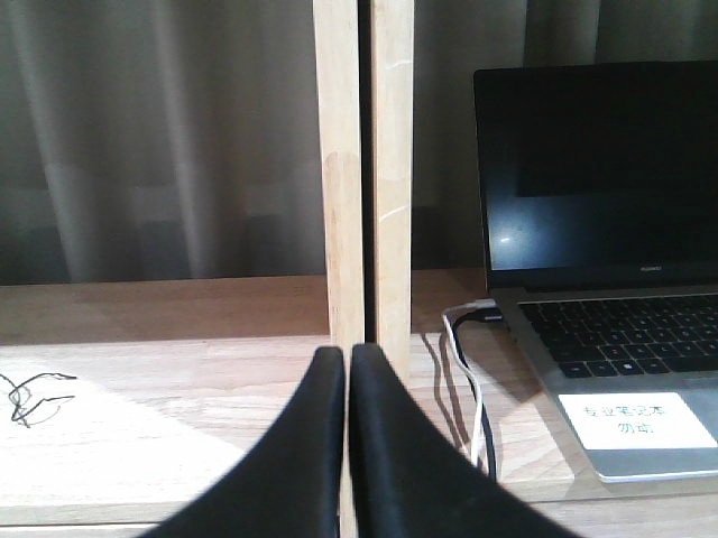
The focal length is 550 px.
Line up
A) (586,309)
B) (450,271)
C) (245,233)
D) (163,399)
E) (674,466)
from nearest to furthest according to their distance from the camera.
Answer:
(674,466) → (163,399) → (586,309) → (450,271) → (245,233)

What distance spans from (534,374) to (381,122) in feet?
0.759

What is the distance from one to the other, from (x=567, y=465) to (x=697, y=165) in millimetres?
323

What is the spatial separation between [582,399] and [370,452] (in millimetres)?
311

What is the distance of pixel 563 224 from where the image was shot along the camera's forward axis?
0.489 m

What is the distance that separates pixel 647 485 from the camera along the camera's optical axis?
301mm

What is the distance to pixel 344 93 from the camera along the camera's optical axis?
0.233 metres

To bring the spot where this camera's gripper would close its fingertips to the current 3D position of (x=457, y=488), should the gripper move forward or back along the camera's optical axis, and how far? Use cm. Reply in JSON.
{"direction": "back", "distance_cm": 5.3}

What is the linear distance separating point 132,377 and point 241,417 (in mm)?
105

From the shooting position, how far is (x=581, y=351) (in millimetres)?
389

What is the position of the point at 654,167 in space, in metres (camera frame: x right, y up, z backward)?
(0.272, 0.069, -0.486)

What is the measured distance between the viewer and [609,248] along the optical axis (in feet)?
1.596

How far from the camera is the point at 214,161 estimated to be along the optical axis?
613 mm

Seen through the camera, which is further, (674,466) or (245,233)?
(245,233)

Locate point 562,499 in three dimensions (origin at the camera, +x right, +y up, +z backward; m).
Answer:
(0.120, -0.140, -0.304)

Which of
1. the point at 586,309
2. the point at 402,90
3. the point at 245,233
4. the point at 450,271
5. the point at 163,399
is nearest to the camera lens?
the point at 402,90

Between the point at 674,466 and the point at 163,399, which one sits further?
the point at 163,399

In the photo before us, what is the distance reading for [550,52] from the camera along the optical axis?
567mm

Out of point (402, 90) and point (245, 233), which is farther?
point (245, 233)

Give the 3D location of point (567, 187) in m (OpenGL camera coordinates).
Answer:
(0.197, 0.051, -0.489)

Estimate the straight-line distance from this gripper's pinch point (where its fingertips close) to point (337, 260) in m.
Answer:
0.139

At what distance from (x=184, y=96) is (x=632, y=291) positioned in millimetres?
473

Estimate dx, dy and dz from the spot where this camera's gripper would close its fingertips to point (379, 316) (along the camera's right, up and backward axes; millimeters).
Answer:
(17, -4, -144)

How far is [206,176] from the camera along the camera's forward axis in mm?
620

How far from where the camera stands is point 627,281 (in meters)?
0.489

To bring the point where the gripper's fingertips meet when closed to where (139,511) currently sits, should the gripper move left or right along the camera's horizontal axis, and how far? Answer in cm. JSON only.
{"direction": "left", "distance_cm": 10.9}

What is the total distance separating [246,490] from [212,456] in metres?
0.284
